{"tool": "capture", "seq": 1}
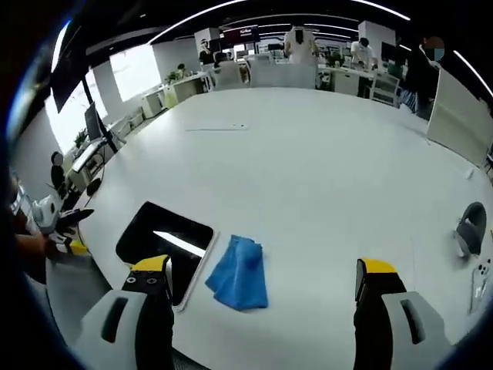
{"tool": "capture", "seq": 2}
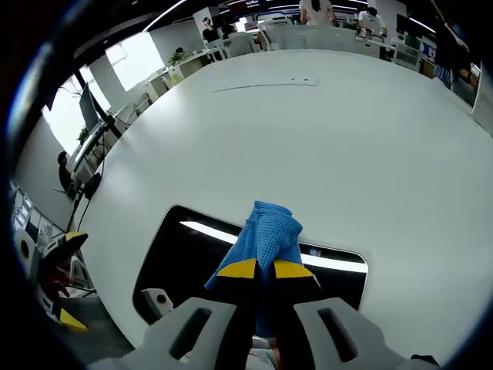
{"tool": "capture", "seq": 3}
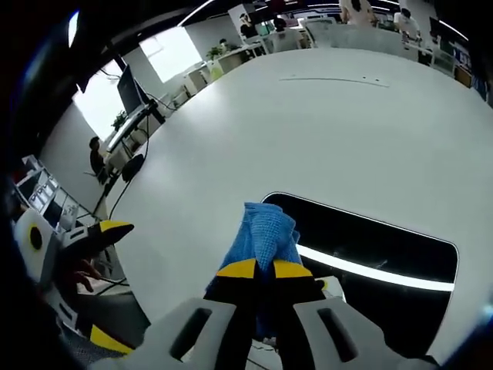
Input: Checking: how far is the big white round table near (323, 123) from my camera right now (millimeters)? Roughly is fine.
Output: Approximately 215 millimetres.
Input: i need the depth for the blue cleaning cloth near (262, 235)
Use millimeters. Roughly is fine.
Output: Approximately 102 millimetres.
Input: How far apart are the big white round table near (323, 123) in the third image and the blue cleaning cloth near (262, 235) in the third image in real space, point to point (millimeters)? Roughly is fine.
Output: Approximately 196 millimetres.
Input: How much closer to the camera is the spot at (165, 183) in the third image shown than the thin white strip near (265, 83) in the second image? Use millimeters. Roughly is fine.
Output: 81 millimetres.
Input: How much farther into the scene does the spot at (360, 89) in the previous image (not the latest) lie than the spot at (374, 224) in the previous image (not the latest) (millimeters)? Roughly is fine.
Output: Approximately 145 millimetres.
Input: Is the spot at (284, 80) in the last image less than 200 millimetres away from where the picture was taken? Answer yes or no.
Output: No.
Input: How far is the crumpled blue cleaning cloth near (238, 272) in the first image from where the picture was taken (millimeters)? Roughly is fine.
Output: Approximately 197 millimetres.
